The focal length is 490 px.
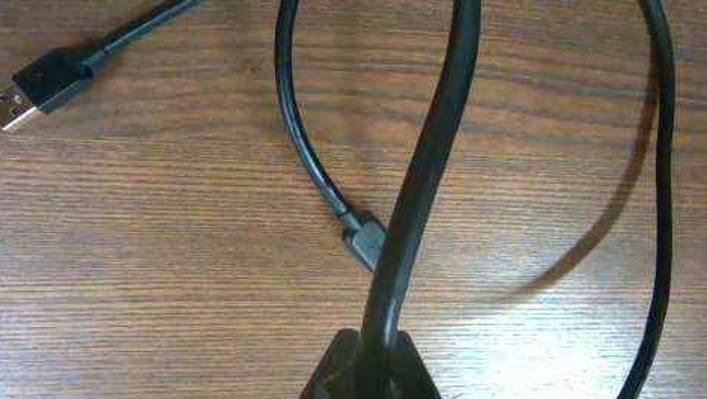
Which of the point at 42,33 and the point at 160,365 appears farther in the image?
the point at 160,365

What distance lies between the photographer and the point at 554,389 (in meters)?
0.22

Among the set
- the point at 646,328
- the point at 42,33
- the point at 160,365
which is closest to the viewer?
the point at 42,33

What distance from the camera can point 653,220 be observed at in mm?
210

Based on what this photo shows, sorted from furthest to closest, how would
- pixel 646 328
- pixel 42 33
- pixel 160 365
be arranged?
pixel 646 328 → pixel 160 365 → pixel 42 33

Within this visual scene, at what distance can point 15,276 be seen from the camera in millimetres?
186

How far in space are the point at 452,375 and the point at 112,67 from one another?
7.17 inches

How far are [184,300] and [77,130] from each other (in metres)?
0.07

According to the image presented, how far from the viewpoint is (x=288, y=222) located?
0.19m

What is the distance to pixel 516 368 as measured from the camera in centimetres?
21.4

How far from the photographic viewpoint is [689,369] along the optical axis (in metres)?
0.22

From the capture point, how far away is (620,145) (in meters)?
0.20

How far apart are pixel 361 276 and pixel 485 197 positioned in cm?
6.0

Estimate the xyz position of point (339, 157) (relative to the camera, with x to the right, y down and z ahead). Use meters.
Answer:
(-0.005, -0.017, 0.192)

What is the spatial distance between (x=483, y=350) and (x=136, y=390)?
0.14 meters

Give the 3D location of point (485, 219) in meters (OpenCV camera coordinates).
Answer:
(0.055, 0.008, 0.202)

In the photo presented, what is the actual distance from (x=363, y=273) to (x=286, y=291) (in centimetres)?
3.1

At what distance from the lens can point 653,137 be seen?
0.669 ft

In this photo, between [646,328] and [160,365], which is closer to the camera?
[160,365]

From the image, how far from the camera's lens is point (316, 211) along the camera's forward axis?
19.4cm

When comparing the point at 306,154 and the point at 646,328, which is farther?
the point at 646,328

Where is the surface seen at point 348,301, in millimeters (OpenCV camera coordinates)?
(-2, 42, 201)

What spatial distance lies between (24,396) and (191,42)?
5.81 inches
